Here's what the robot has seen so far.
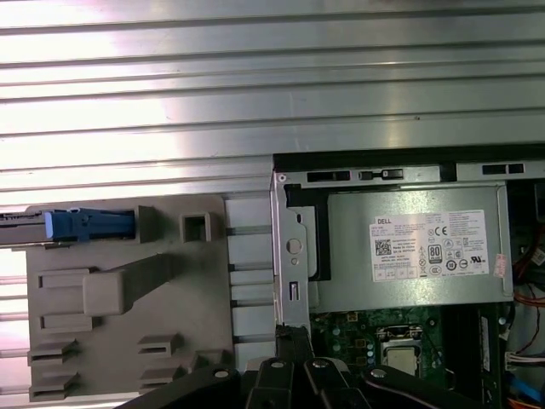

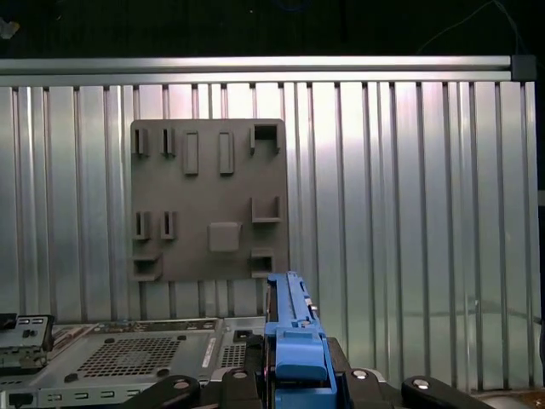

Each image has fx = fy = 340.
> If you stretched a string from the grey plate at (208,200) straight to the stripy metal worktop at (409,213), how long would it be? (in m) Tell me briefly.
0.284 m or so.
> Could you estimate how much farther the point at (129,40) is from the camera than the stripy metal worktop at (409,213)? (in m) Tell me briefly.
by 0.769 m
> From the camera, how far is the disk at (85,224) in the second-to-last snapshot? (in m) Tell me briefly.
Roughly 0.245 m from the viewpoint.
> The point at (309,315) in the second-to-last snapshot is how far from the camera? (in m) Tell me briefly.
About 0.211 m from the camera.
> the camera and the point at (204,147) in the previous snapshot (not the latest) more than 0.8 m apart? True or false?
False
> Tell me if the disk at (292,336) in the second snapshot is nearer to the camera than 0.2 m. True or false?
True
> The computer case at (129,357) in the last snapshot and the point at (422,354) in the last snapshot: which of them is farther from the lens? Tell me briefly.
Looks like the point at (422,354) in the last snapshot.
